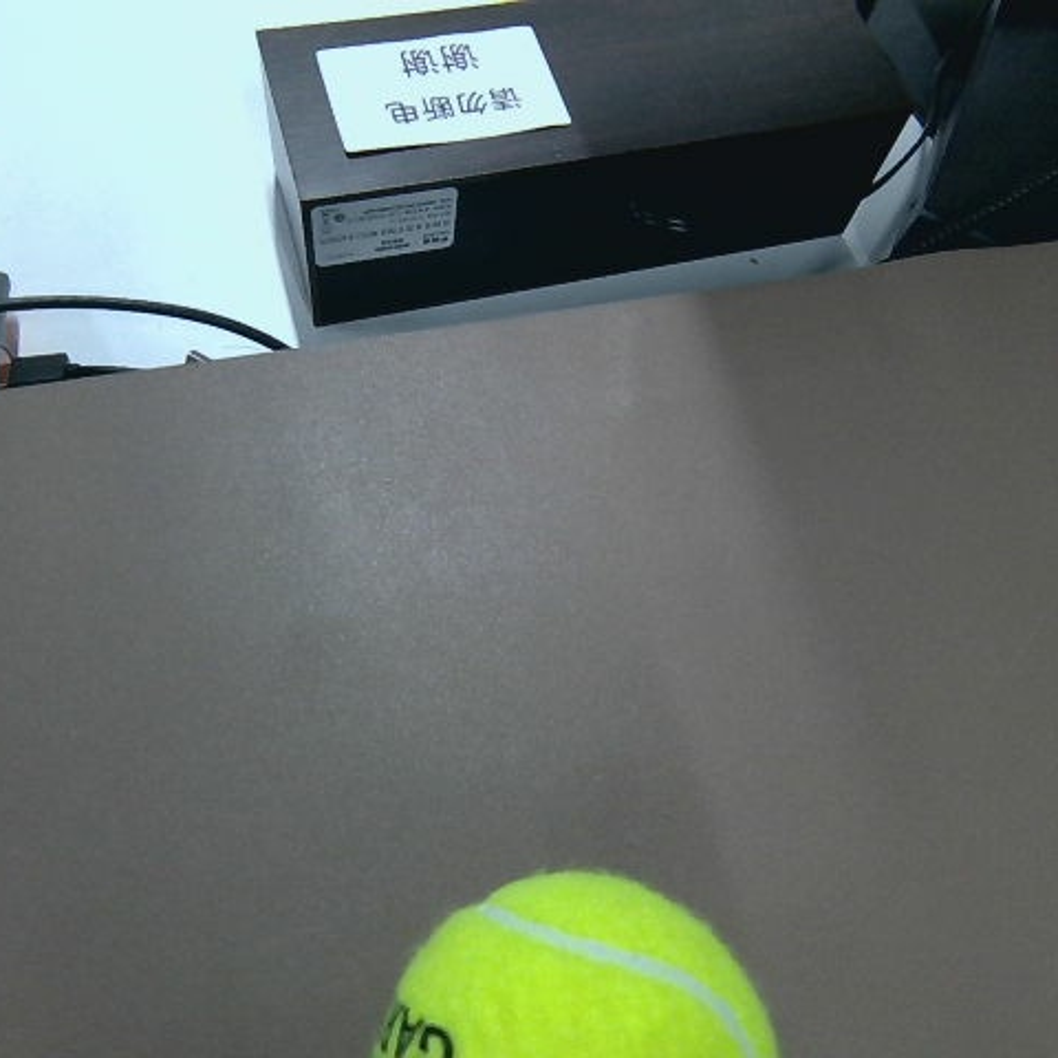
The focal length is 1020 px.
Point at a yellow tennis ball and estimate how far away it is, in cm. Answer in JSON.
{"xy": [576, 964], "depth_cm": 14.4}
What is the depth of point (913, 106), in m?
0.377
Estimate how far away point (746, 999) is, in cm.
15.0
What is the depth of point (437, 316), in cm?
39.9
